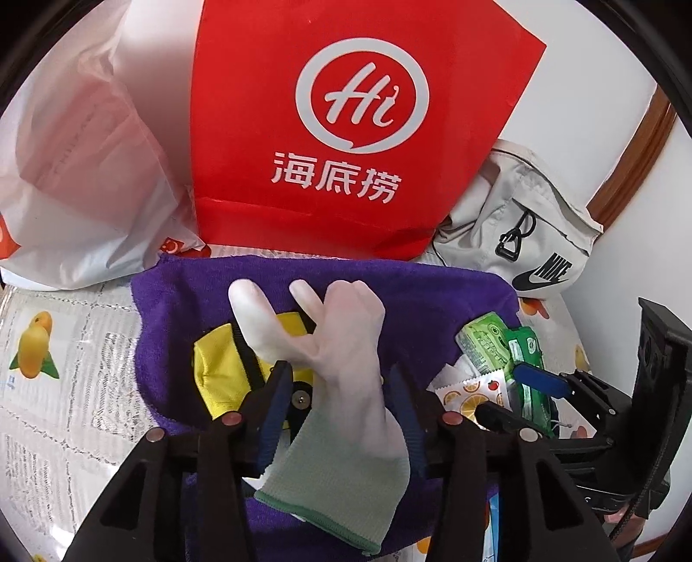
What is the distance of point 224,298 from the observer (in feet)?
0.597

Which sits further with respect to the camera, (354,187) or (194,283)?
(354,187)

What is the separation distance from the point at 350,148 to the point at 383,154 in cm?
2.5

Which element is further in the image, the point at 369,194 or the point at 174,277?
the point at 369,194

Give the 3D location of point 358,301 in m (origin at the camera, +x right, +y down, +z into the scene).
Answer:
(0.011, 0.001, 0.164)

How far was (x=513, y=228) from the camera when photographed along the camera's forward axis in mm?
247

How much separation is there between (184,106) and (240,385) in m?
0.220

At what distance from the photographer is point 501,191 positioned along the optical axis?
226 mm

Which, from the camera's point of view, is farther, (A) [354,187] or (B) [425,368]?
(B) [425,368]

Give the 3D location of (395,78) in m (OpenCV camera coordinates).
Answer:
(0.034, -0.138, 0.119)

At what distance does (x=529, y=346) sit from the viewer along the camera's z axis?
213mm

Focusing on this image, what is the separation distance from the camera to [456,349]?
0.782 feet

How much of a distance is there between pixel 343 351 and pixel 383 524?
9.8cm

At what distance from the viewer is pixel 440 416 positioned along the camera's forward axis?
0.077 m

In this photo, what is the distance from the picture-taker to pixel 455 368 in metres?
0.211

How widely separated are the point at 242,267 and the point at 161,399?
107mm

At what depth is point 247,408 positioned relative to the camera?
0.273 feet

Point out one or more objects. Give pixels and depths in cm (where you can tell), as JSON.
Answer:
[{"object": "white plastic bag", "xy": [87, 173]}, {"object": "counter", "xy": [56, 389]}, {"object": "purple towel", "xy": [432, 298], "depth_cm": 25.8}, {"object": "yellow cloth", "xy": [216, 367], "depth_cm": 12.7}, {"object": "red bag", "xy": [346, 129], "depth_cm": 15.1}, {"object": "white glove", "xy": [346, 363], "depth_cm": 13.6}]
